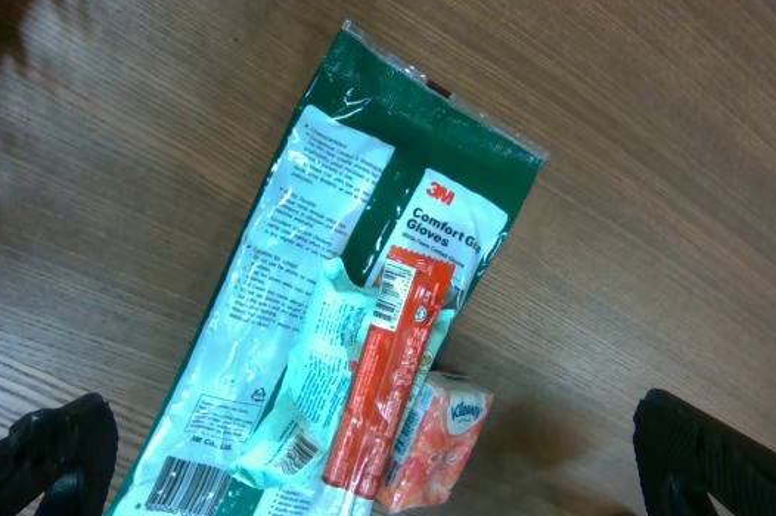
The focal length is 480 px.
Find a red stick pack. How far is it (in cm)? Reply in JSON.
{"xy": [416, 274], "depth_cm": 23.0}
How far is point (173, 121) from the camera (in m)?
0.239
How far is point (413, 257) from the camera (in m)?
0.231
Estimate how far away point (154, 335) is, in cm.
25.1
